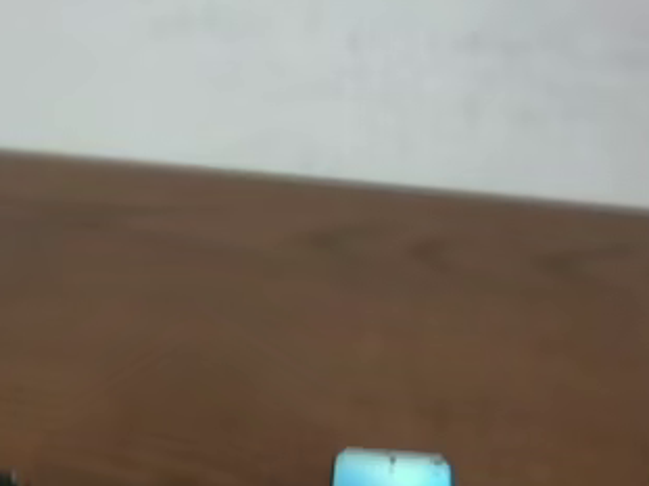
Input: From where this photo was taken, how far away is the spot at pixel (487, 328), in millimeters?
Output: 496 mm
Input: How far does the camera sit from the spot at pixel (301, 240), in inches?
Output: 22.6 in
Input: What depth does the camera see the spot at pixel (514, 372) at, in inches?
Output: 18.2 in
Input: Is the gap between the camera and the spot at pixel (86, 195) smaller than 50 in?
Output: yes
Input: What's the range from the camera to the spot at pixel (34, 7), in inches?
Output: 23.4 in
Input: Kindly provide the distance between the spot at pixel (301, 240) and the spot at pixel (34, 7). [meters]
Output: 0.307 m
